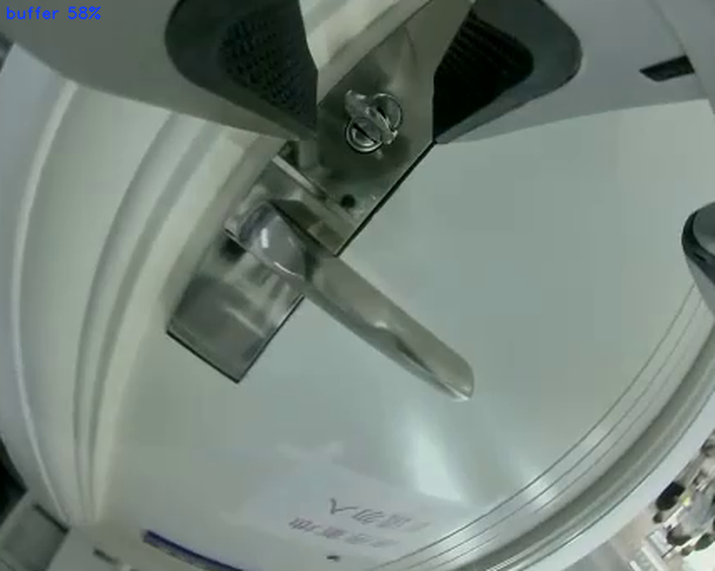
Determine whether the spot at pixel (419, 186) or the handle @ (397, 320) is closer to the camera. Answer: the handle @ (397, 320)
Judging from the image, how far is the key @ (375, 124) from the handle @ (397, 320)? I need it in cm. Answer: 11.0 centimetres
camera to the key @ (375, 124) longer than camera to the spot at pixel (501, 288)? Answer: no
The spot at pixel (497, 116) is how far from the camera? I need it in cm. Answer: 6.0 centimetres
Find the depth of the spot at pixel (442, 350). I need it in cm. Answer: 11.6 centimetres
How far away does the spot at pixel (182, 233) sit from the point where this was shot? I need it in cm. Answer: 14.1 centimetres
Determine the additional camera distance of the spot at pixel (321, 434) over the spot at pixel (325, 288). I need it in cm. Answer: 11.6 centimetres
